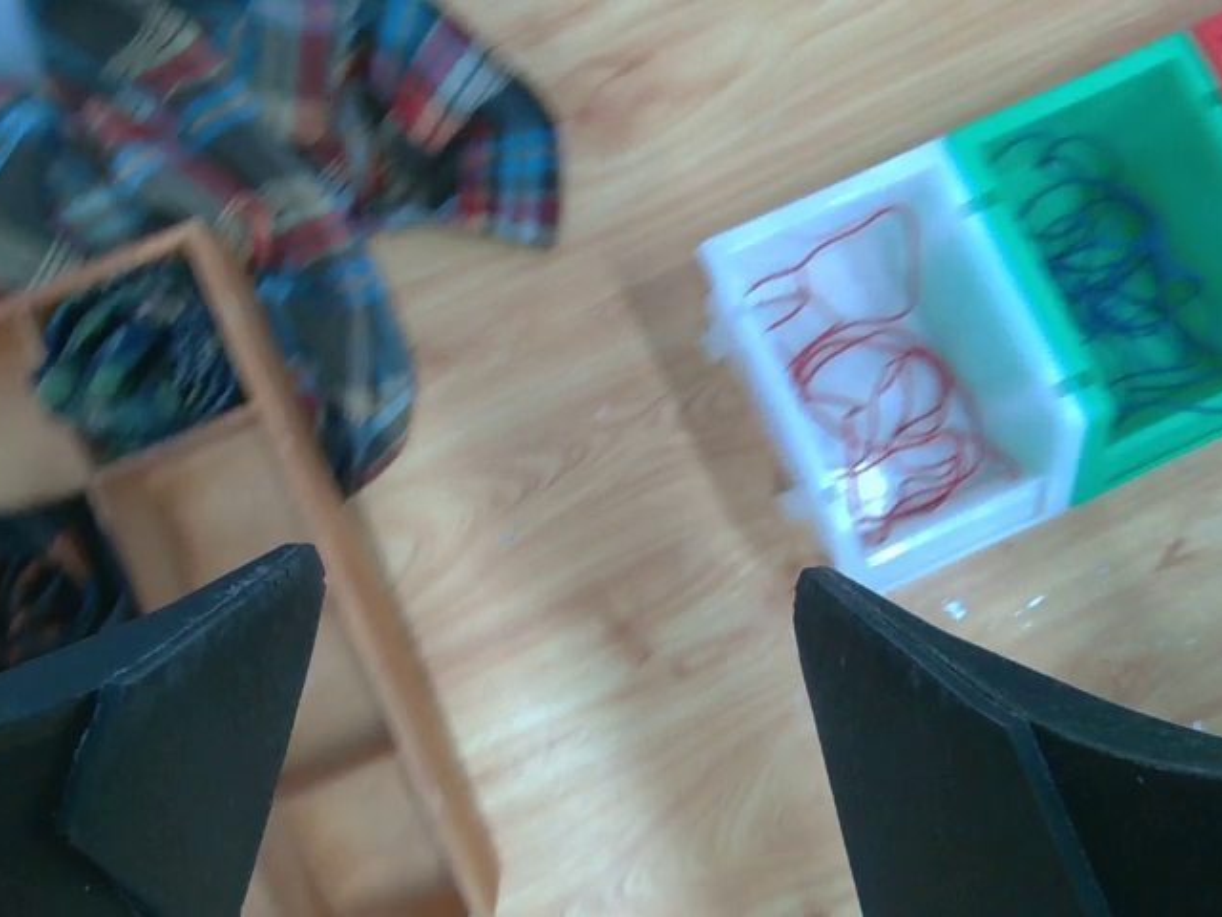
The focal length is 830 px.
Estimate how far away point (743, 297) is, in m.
0.363
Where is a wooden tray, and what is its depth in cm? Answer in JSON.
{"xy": [379, 849], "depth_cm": 41.3}
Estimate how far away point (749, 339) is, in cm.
36.0
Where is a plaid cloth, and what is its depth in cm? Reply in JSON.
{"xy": [310, 123], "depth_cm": 42.6}
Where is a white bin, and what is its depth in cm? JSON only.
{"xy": [890, 220], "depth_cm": 39.8}
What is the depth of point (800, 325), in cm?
43.6
